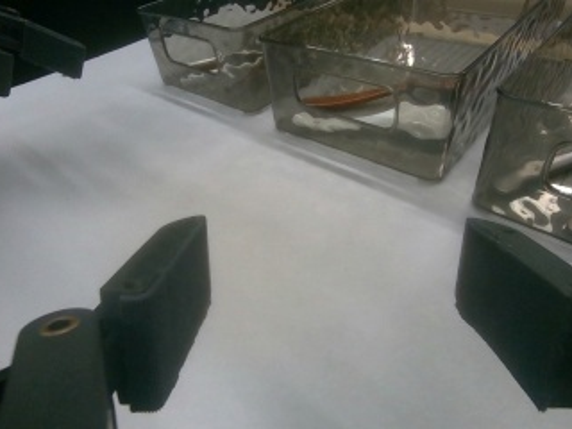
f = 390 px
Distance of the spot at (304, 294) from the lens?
20.8 centimeters, roughly.
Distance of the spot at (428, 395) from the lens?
16.2 centimeters, roughly.
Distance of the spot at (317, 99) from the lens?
28.4 centimeters, roughly.
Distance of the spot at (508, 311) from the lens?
8.1 centimeters, roughly.
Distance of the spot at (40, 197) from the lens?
29.9 centimeters, roughly.
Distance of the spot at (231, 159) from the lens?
30.9 centimeters, roughly.
